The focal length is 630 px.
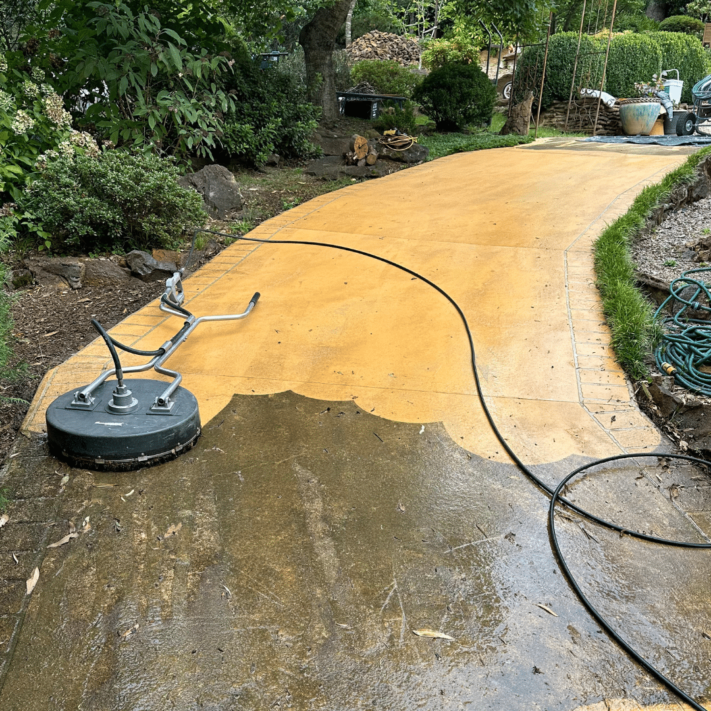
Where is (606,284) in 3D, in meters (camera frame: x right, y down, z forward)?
(1.74, -0.49, 4.41)

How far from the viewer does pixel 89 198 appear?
473 centimetres

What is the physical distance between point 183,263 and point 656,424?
140 inches

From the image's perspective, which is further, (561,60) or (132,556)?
(561,60)

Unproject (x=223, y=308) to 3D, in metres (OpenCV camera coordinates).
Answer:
(-0.88, -0.31, 4.22)

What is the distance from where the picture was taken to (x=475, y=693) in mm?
1787

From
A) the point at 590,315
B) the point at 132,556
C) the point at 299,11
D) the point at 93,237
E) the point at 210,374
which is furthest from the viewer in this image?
the point at 299,11

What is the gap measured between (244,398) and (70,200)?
8.32ft

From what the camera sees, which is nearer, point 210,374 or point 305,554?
point 305,554

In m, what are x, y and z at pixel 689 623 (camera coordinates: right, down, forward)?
(1.07, 0.85, 2.03)

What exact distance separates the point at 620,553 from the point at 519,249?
10.9 feet

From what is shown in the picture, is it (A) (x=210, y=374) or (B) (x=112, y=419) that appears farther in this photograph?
(A) (x=210, y=374)

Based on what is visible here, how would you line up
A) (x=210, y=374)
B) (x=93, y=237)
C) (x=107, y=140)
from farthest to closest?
(x=107, y=140)
(x=93, y=237)
(x=210, y=374)

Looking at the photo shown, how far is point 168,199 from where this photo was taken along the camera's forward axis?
16.3 feet

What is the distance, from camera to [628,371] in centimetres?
353

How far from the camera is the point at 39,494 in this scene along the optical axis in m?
2.46

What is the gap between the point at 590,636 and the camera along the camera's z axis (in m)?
1.98

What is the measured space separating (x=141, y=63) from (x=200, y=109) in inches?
29.3

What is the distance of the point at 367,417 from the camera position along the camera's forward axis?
3096 mm

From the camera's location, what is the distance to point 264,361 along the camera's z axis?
3.58 metres

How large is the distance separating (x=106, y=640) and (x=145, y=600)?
17 centimetres

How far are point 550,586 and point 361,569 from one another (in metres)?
0.64

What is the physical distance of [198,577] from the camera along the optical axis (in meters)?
2.12
